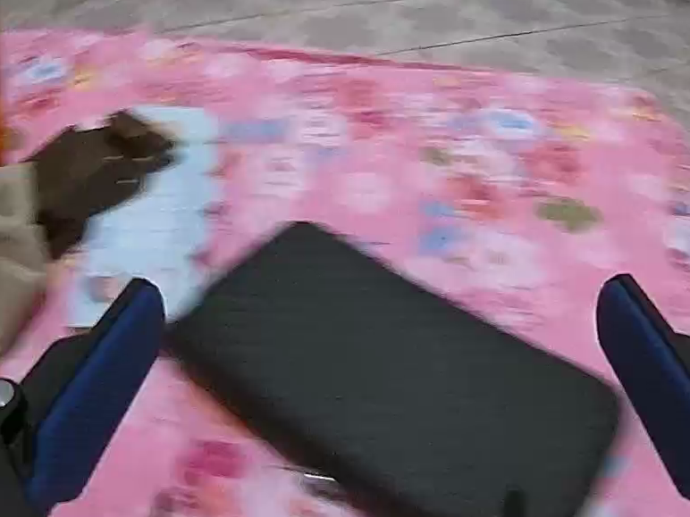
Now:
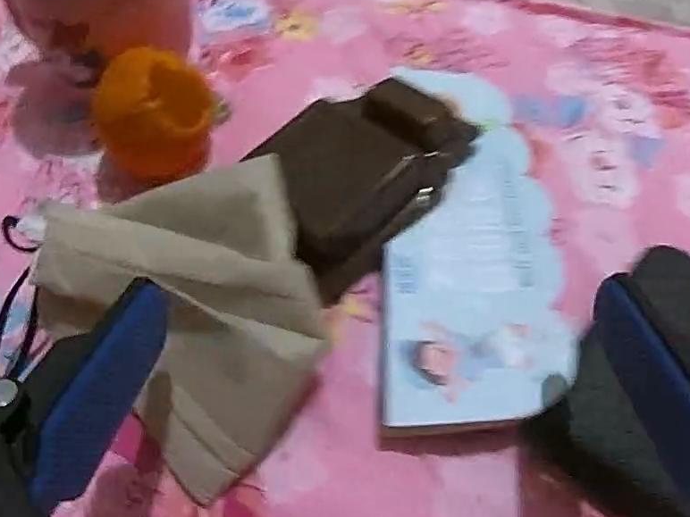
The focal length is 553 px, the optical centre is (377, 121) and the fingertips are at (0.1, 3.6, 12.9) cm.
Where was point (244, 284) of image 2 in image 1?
[1, 233]
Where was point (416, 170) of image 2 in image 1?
[114, 168]
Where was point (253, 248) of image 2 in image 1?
[10, 213]
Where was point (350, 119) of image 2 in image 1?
[93, 140]
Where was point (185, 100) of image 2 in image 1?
out of view
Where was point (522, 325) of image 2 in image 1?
[171, 269]
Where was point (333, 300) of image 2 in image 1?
[59, 253]
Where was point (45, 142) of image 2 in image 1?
out of view
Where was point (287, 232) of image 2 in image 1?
[31, 206]
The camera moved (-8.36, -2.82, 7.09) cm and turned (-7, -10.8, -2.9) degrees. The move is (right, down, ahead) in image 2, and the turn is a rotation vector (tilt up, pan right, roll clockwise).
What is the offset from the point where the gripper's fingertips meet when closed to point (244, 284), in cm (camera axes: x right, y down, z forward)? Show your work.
In image 1: (1, 233)
Lens distortion: too large to triangulate
Estimated depth ≈ 13.2 cm
Right of the camera ≈ -3.4 cm
Down from the camera ≈ 4.1 cm
From the fingertips = (right, down, depth) - fingertips = (-3.4, 4.1, 13.2) - (0.1, 3.6, 12.9) = (-3.5, 0.5, 0.3) cm
Between the fingers? maybe
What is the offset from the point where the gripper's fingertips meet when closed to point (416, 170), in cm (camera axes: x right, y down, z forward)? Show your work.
In image 1: (114, 168)
Lens distortion: too large to triangulate
Estimated depth ≈ 17.0 cm
Right of the camera = (x - centre x) * depth / focal length = (416 - 377) * 17.0 / 553 = 1.2 cm
Down from the camera = (y - centre y) * depth / focal length = (170 - 121) * 17.0 / 553 = 1.5 cm
From the fingertips = (right, down, depth) - fingertips = (1.2, 1.5, 17.0) - (0.1, 3.6, 12.9) = (1.1, -2.1, 4.1) cm
Between the fingers? no
